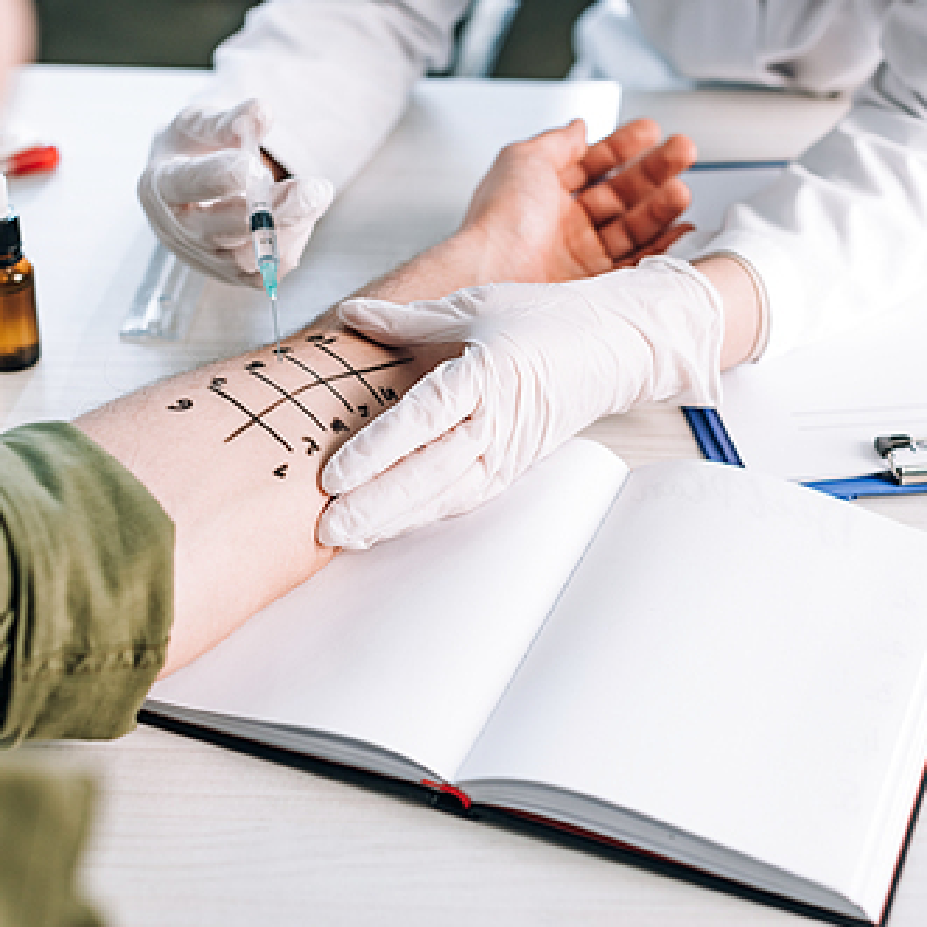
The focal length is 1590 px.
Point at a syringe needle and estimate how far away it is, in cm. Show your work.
Position in the image: (264, 231)
Edges: (250, 133), (278, 357)
Span in the image = sqrt((278 - 250)^2 + (357 - 133)^2) = 226 px
True span ≈ 10.1 cm
Distance = focal length * true span / span in the image = 1590 * 10.1 / 226 = 71.1 cm
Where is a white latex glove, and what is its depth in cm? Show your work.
Position in the image: (516, 387)
Edges: (323, 485), (712, 287)
Span in the image = sqrt((712 - 323)^2 + (485 - 287)^2) = 436 px
True span ≈ 18.8 cm
Distance = focal length * true span / span in the image = 1590 * 18.8 / 436 = 68.6 cm
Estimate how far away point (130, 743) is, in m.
0.574
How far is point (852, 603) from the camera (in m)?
0.604
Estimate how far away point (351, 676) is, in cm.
57.6
